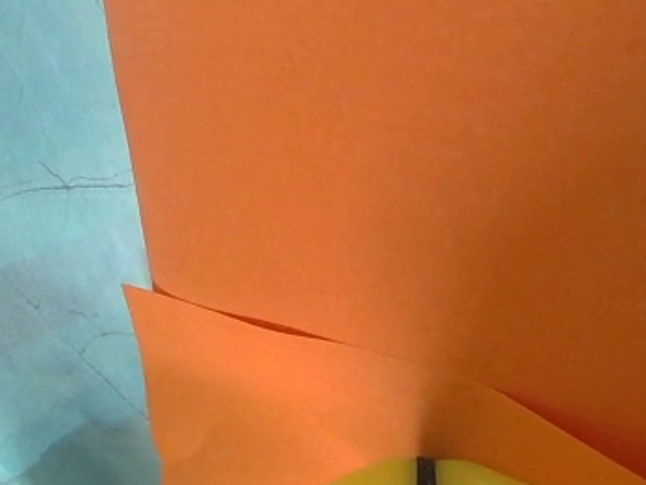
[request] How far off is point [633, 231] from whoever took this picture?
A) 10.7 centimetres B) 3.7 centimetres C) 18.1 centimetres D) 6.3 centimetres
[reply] D
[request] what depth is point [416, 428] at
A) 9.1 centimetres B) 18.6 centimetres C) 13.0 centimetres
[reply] A
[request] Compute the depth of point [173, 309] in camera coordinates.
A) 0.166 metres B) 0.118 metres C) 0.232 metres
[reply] B
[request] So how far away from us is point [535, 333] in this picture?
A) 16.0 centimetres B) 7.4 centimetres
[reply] B
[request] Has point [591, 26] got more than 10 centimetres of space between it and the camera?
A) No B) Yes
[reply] A
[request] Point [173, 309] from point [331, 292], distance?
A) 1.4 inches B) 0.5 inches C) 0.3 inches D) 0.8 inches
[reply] A
